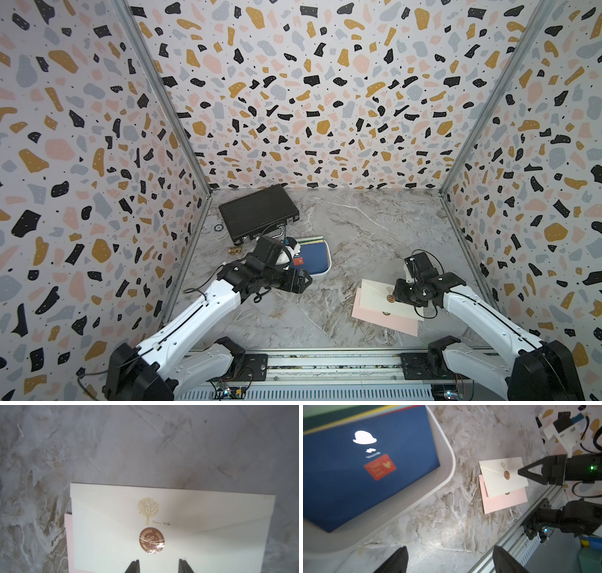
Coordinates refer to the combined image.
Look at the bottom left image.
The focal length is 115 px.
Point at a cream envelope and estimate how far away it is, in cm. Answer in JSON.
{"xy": [192, 523], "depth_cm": 12.1}
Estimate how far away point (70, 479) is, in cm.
14.4
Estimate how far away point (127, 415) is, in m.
0.116
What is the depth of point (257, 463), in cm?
10.0
